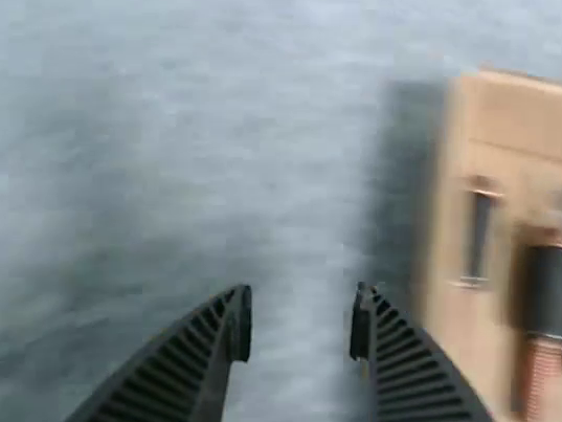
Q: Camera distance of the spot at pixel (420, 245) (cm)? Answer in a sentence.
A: Looking through the camera, the spot at pixel (420, 245) is about 19 cm away.
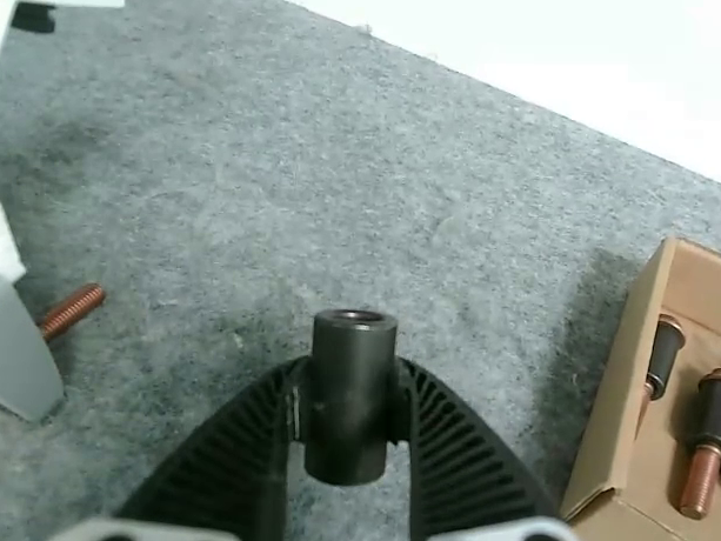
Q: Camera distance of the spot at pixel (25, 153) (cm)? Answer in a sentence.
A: Looking through the camera, the spot at pixel (25, 153) is about 27 cm away.
